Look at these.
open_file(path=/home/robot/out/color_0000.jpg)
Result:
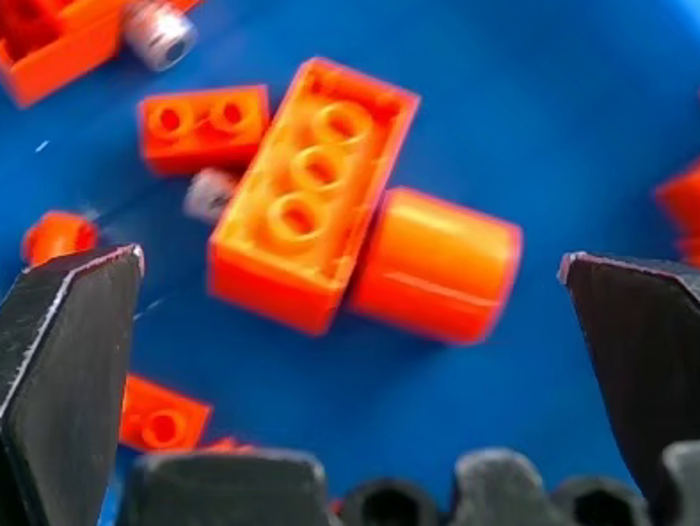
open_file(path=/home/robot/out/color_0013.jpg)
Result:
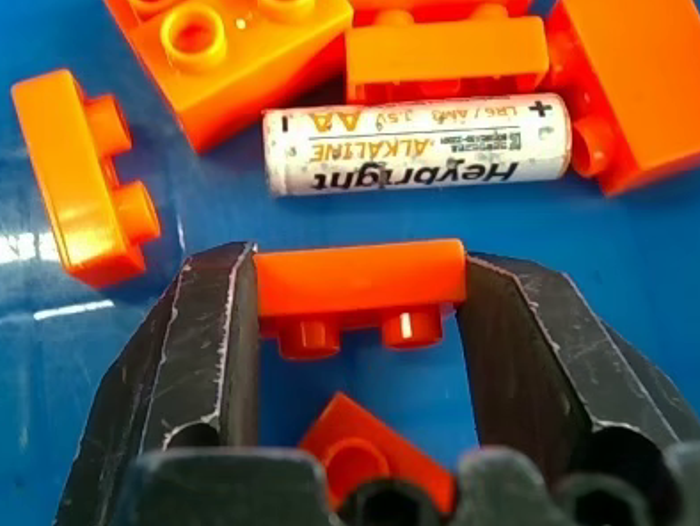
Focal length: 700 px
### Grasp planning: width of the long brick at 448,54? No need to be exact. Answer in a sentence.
The real-world width of the long brick at 448,54 is close to 1 centimeter.

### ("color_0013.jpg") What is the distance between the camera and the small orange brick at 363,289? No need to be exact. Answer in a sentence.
The distance from the camera to the small orange brick at 363,289 is 10 centimeters.

